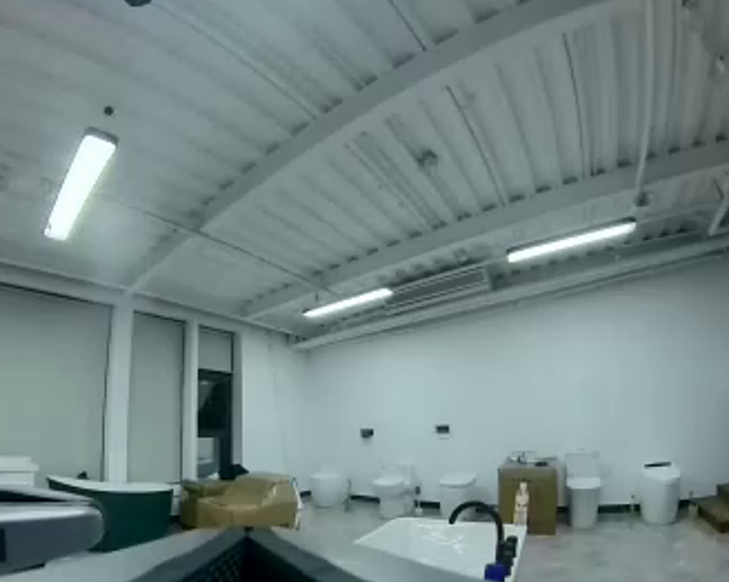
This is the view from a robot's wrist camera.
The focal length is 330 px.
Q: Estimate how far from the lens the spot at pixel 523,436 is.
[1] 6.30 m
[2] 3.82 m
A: [2]
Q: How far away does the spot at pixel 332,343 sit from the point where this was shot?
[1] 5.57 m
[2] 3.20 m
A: [1]
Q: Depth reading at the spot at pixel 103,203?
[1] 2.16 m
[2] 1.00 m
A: [1]
